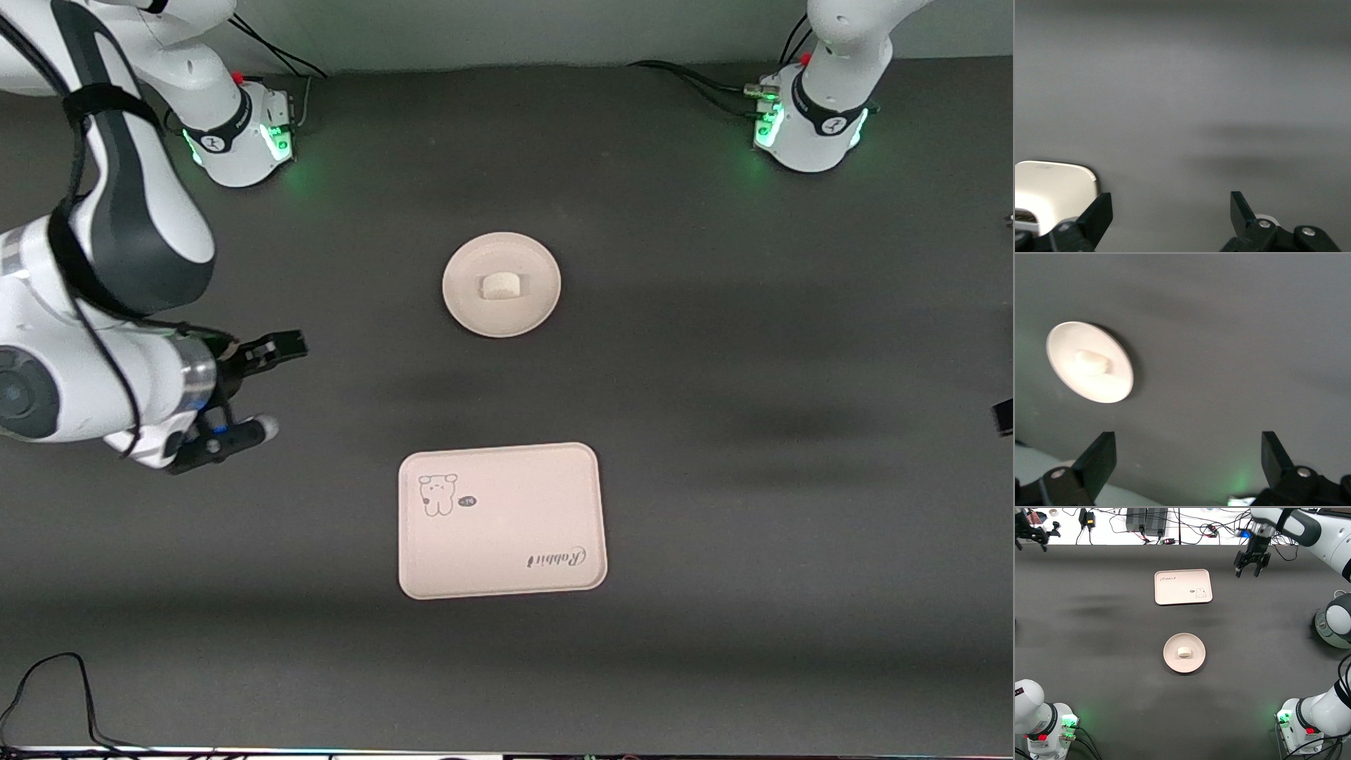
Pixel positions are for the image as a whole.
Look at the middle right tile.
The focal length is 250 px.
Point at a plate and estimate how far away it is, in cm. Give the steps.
Position in the image: (1069, 335)
Opposite edges: (1052, 330), (1128, 394)
Span in the image = √((1128 - 1052)² + (394 - 330)²) = 99 px
Real span ≈ 20.1 cm
Distance from the camera = focal length · real span / span in the image = 250 · 20.1 / 99 = 50.8 cm
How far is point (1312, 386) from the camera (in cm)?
42.6
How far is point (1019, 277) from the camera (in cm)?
48.7
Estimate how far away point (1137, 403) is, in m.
0.57
